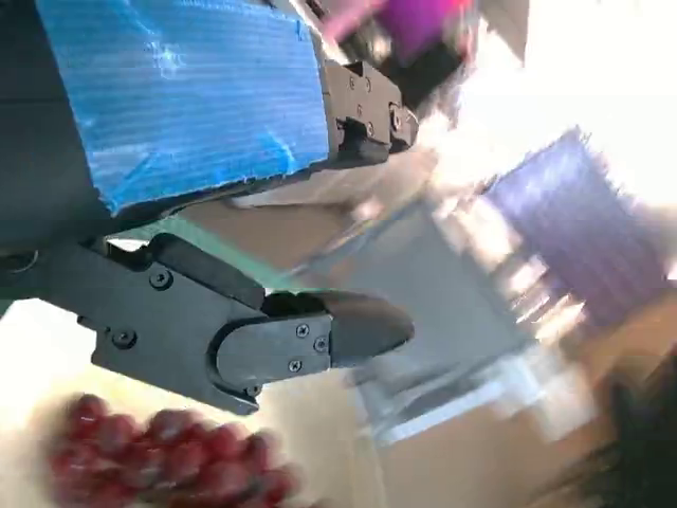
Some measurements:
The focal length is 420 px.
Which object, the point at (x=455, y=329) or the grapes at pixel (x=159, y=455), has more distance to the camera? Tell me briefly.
The point at (x=455, y=329) is more distant.

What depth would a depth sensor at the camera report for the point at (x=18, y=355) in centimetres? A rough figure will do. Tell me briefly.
About 20 cm from the camera.

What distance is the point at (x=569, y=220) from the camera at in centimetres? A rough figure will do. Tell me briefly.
The camera is 137 cm from the point at (x=569, y=220).

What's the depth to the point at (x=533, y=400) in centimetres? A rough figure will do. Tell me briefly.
Depth: 112 cm.

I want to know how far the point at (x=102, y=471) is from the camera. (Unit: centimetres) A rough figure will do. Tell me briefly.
The point at (x=102, y=471) sits about 19 cm away.

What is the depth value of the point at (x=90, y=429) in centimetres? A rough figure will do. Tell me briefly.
Looks like 19 cm.

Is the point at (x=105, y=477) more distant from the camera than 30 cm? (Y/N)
N.

